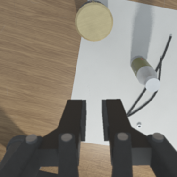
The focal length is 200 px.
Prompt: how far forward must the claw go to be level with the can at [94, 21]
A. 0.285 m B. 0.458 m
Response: A

